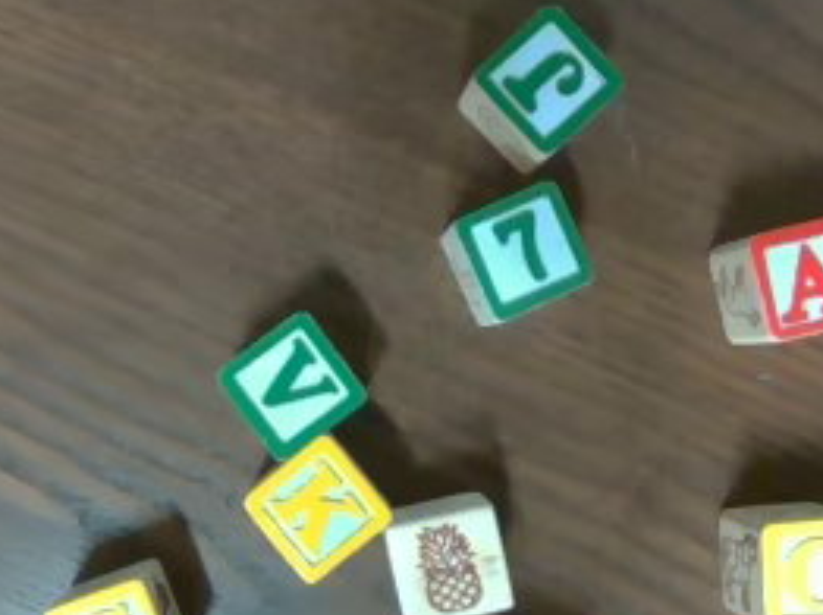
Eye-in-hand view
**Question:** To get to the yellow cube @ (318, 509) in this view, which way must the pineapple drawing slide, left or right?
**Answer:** left

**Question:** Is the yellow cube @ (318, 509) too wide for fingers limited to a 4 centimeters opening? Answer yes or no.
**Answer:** no

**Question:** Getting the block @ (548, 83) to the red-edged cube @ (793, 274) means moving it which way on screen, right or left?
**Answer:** right

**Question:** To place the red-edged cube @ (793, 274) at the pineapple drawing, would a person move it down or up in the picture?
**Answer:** down

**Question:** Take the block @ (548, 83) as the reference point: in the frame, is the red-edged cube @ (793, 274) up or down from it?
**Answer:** down

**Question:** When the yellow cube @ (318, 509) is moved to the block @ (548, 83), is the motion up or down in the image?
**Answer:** up

